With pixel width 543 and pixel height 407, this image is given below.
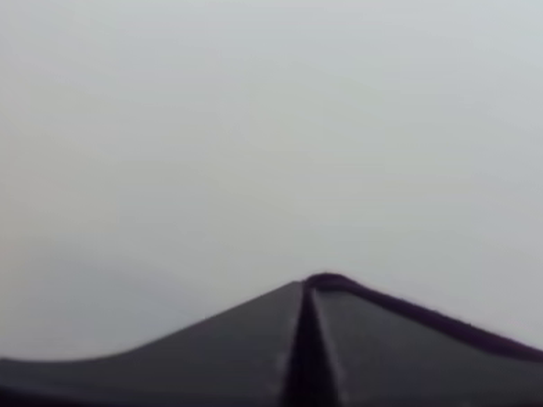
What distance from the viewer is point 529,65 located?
460 mm

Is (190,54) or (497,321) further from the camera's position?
(497,321)

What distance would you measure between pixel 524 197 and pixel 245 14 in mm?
360

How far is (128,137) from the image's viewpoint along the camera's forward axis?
0.456 metres

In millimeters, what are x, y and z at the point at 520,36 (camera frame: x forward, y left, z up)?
(455, -275, 183)

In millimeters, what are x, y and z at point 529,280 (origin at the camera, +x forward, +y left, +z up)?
(499, -301, -95)

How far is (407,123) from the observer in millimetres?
465

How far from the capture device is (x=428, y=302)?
0.495 m

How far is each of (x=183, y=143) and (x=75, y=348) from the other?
0.259m

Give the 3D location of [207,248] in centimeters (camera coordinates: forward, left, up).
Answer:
(47.6, 6.5, -4.5)

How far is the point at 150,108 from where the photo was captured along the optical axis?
453 millimetres

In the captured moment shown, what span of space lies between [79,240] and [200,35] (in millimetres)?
241

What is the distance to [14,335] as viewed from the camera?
1.571ft

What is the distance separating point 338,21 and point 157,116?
20.3 cm

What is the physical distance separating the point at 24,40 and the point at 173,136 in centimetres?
19.8

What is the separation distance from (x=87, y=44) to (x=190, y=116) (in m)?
0.132

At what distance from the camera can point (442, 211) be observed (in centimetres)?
48.0

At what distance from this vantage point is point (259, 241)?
477 millimetres

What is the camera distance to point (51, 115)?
449 mm
